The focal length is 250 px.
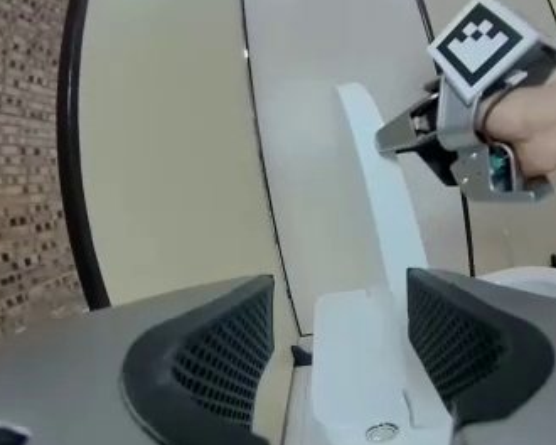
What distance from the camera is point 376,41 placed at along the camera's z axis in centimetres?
86.2

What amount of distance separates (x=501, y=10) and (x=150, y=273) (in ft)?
1.693

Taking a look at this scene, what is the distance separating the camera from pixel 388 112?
0.932m

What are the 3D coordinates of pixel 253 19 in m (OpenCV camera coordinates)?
(-0.163, -0.915, 0.953)

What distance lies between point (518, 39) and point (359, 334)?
0.522 meters

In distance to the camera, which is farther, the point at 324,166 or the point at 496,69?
the point at 324,166

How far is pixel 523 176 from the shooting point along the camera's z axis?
13.4cm

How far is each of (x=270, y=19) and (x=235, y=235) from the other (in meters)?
0.965

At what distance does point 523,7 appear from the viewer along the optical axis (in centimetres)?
60.1

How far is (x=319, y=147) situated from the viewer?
1033 millimetres

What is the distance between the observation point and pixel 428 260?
105.2 centimetres

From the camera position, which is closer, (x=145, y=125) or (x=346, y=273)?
(x=145, y=125)

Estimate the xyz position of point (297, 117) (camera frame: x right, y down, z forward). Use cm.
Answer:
(7.1, -44.4, 102.1)

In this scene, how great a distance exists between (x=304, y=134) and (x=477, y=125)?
37.41 inches

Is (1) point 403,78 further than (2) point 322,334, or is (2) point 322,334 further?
(1) point 403,78

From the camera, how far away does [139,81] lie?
14.94 inches

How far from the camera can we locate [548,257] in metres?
0.914
